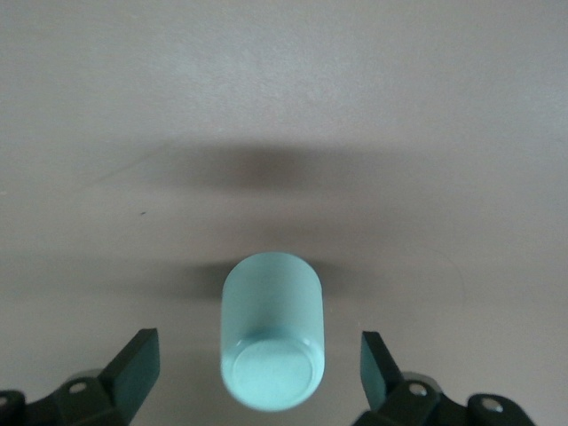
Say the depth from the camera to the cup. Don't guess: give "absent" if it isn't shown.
17.0 cm.
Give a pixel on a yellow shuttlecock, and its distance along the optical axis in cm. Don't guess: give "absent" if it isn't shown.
absent
